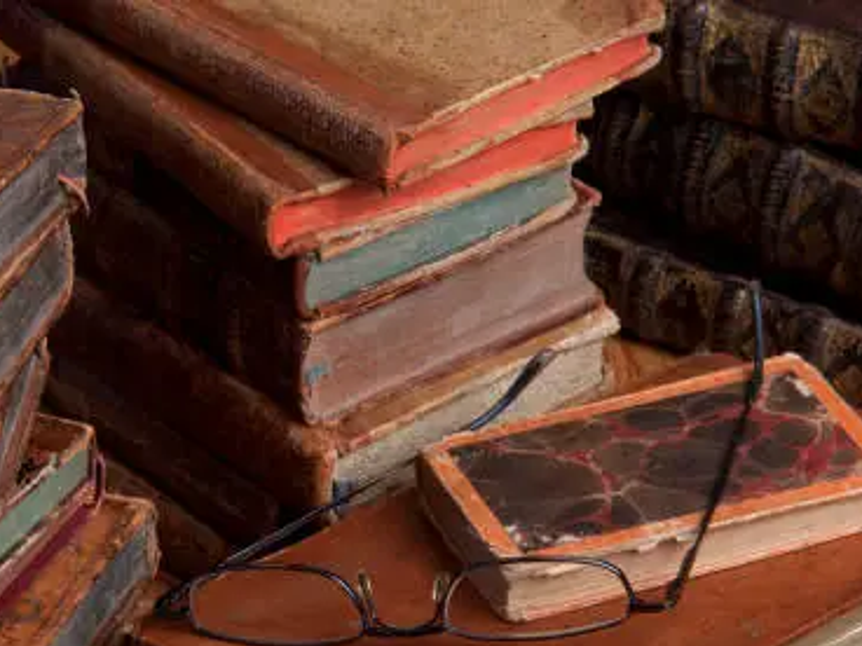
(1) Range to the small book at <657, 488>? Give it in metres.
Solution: 0.933
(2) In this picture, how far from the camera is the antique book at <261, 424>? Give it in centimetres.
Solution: 100.1
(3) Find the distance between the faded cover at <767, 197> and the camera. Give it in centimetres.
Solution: 110.0
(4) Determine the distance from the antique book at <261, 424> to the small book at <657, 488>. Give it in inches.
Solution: 5.2
